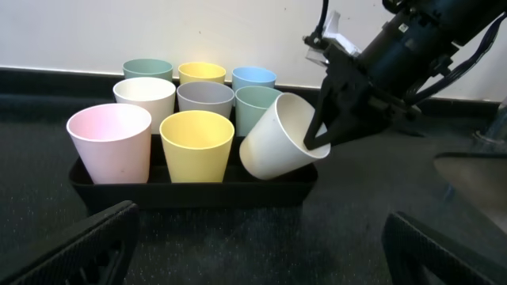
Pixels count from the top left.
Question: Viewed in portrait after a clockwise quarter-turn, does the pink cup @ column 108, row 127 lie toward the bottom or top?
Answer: top

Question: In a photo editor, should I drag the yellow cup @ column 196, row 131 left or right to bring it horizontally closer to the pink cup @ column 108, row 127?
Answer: left

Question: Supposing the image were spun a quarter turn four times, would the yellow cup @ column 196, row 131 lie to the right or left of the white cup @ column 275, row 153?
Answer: left

